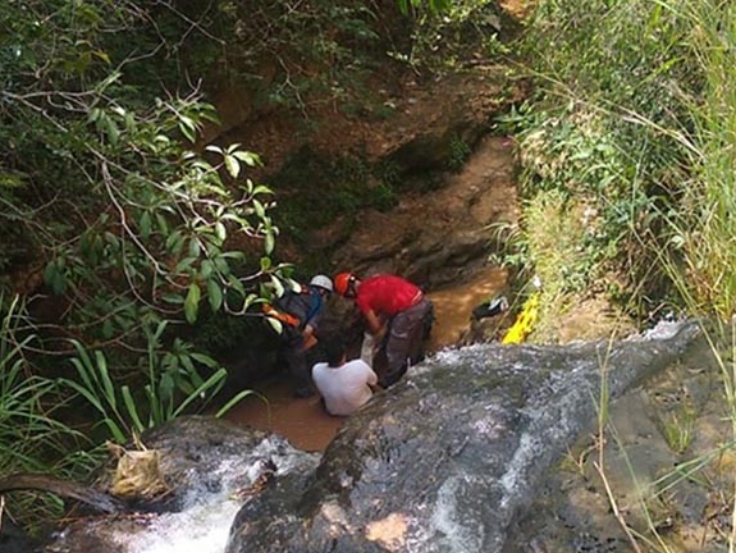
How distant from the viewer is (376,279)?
22.3 feet

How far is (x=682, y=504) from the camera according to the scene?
2464 millimetres

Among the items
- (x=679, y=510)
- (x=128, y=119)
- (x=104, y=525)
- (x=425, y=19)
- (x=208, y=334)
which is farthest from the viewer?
(x=425, y=19)

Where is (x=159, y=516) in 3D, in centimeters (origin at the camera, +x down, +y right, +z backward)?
(86, -75, -323)

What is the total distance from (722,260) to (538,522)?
1300mm

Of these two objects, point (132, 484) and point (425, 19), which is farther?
point (425, 19)

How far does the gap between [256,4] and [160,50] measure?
0.99m

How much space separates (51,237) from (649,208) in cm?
292

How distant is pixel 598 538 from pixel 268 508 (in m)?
1.11

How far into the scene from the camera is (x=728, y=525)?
232cm

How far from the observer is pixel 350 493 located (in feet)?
9.37

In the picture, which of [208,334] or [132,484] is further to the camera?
[208,334]

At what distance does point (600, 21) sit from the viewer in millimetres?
4916

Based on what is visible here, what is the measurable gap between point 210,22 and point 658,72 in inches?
153

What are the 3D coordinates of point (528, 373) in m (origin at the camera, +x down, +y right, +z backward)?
(0.37, 0.61, -3.49)

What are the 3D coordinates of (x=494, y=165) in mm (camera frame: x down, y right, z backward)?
(-1029, 1177, -8476)

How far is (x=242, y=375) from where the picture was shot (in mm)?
6861

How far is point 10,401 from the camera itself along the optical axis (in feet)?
11.1

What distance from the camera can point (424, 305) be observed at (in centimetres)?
674

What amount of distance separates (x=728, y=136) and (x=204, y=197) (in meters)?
2.22

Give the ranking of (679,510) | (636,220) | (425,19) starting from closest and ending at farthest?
(679,510), (636,220), (425,19)

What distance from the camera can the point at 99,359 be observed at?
11.3 ft

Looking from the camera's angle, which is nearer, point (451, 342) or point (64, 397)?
point (64, 397)
